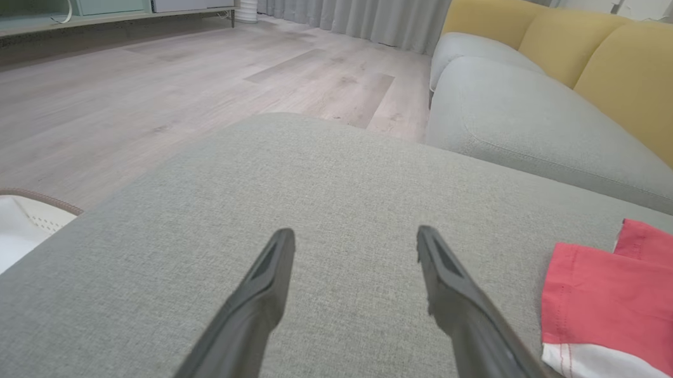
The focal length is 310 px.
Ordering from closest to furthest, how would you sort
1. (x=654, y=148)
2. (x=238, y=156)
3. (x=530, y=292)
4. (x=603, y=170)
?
(x=530, y=292) < (x=238, y=156) < (x=603, y=170) < (x=654, y=148)

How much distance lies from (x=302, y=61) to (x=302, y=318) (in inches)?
89.04

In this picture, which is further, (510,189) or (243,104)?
(243,104)

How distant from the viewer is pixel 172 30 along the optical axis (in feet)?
7.766

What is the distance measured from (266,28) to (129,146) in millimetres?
2417

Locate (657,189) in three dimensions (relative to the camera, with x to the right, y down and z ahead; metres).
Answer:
(0.650, -0.001, 0.571)

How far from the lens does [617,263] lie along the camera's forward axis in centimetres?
22.8

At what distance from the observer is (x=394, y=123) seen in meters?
1.547

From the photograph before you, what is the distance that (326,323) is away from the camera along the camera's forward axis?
0.644 ft

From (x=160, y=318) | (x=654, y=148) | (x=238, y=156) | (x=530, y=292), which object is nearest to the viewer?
(x=160, y=318)

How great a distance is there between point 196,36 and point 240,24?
30.61 inches

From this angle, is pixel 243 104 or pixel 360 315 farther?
pixel 243 104

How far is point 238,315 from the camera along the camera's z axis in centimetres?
7.0

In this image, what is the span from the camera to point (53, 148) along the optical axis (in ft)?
3.095

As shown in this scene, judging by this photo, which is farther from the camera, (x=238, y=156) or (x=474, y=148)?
(x=474, y=148)

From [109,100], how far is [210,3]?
1541 mm

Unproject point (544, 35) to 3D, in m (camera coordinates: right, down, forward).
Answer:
(1.333, -0.993, 1.943)

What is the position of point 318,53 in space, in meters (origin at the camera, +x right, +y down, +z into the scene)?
(-0.137, -1.066, 2.521)

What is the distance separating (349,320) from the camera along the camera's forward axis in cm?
19.9

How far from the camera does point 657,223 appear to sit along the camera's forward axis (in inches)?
14.21

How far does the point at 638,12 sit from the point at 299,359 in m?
2.366

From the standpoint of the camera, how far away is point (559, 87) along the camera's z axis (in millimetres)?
1149

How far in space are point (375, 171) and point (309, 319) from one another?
201 mm
